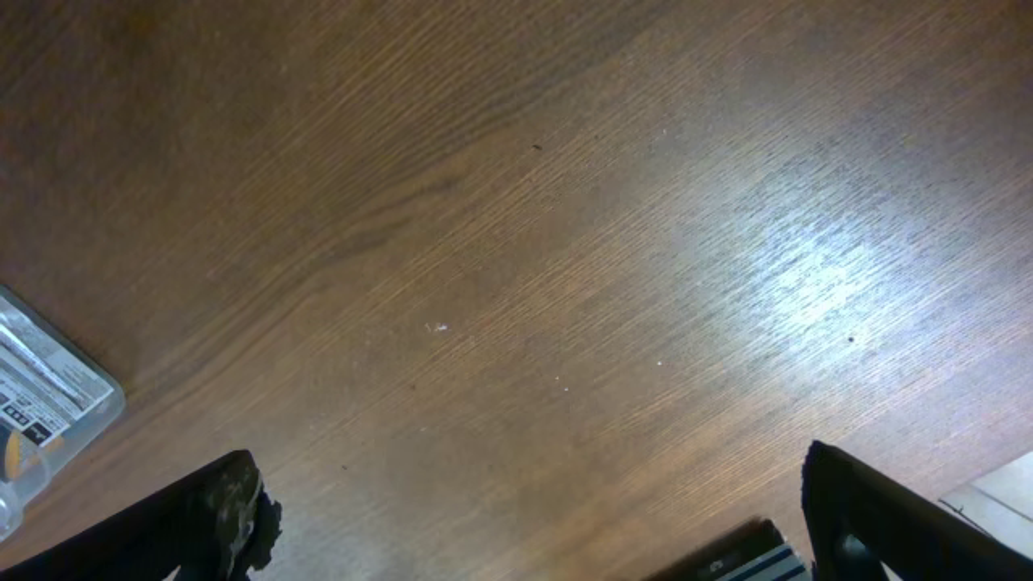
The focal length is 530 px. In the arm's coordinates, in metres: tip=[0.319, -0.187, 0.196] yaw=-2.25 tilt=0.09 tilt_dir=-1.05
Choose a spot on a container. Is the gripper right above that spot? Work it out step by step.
Container: at (62, 397)
Going straight down, the gripper lands at: (501, 227)
Offset right in the image ~ -0.237 m
Offset up in the image ~ -0.087 m
Image right, in the arm's axes = (cos(yaw), sin(yaw)) = (cos(-2.25), sin(-2.25)) = (-0.628, -0.778)
Image up, in the arm's axes = (-sin(yaw), cos(yaw)) = (0.778, -0.628)
Move = offset right * image right + offset up * image up = -0.237 * (-0.628, -0.778) + (-0.087) * (0.778, -0.628) = (0.081, 0.239) m
New position = tip + move = (0.319, -0.187) + (0.081, 0.239) = (0.400, 0.052) m
Distance to move = sqrt(0.081**2 + 0.239**2) = 0.252 m
Lined up (within 0.02 m)? 0.252 >= 0.02, so no
